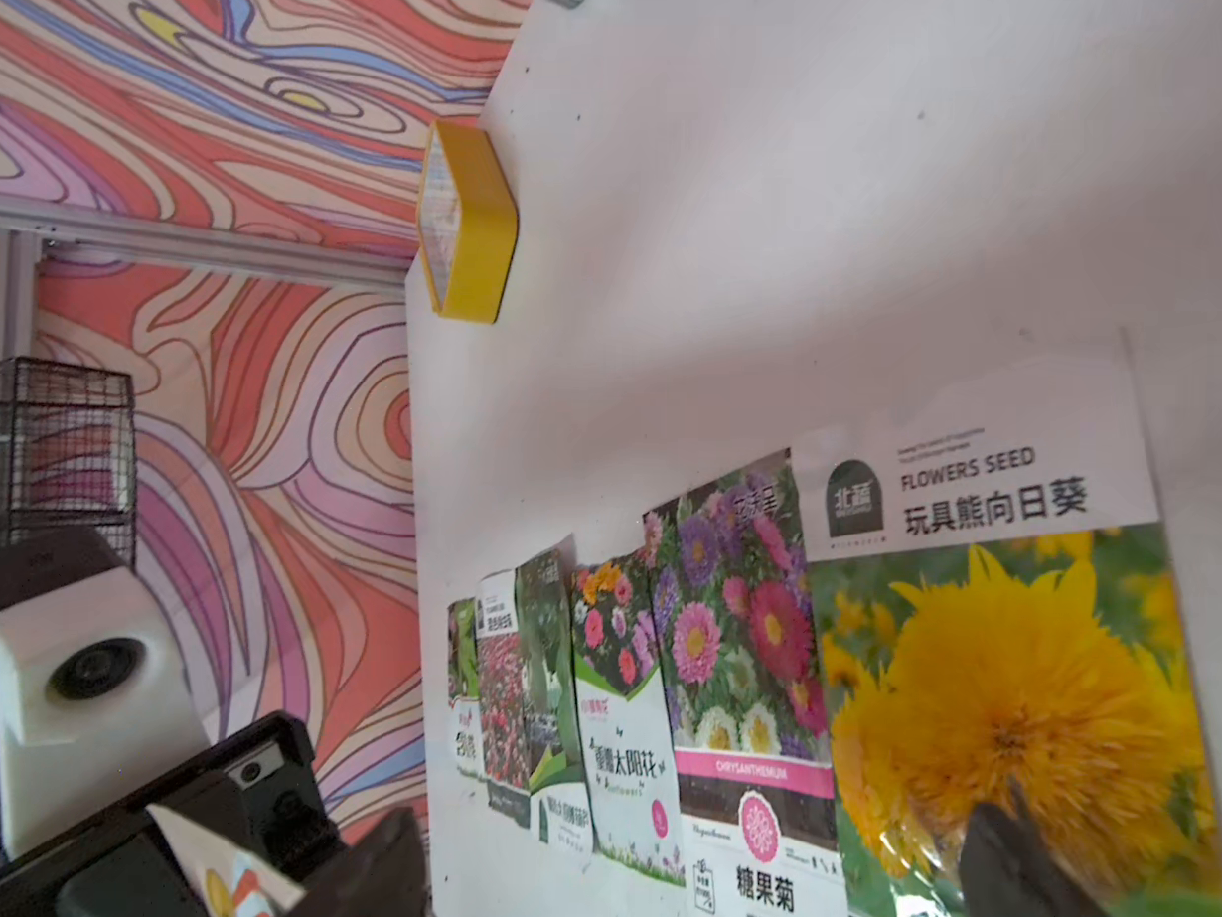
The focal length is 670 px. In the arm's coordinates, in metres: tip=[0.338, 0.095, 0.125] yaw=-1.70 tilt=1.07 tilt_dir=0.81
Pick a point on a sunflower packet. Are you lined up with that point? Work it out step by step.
Sunflower packet: pixel (985, 542)
Going straight down, the gripper lands at: (1101, 713)
Offset right in the image ≈ -0.028 m
Offset up in the image ≈ 0.037 m
Image right, in the arm's axes = (cos(yaw), sin(yaw)) = (cos(-1.70), sin(-1.70)) = (-0.129, -0.992)
Image up, in the arm's axes = (-sin(yaw), cos(yaw)) = (0.992, -0.129)
Move = offset right × image right + offset up × image up = -0.028 × (-0.129, -0.992) + 0.037 × (0.992, -0.129) = (0.040, 0.023) m
Target = tip + move = (0.338, 0.095) + (0.040, 0.023) = (0.378, 0.118) m
Distance to move = √(0.040² + 0.023²) = 0.046 m
Lined up (within 0.02 m)? 0.046 ≥ 0.02, so no
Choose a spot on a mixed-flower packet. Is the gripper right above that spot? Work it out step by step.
Mixed-flower packet: pixel (614, 629)
Going straight down, the gripper lands at: (1101, 713)
Offset right in the image ≈ -0.253 m
Offset up in the image ≈ -0.015 m, ignoring height (the point only appears above the landing spot because of the viewpoint)
Image right, in the arm's axes = (cos(yaw), sin(yaw)) = (cos(-1.70), sin(-1.70)) = (-0.129, -0.992)
Image up, in the arm's axes = (-sin(yaw), cos(yaw)) = (0.992, -0.129)
Move = offset right × image right + offset up × image up = -0.253 × (-0.129, -0.992) + (-0.015) × (0.992, -0.129) = (0.018, 0.253) m
Target = tip + move = (0.338, 0.095) + (0.018, 0.253) = (0.356, 0.348) m
Distance to move = √(0.018² + 0.253²) = 0.254 m
Lined up (within 0.02 m)? 0.254 ≥ 0.02, so no
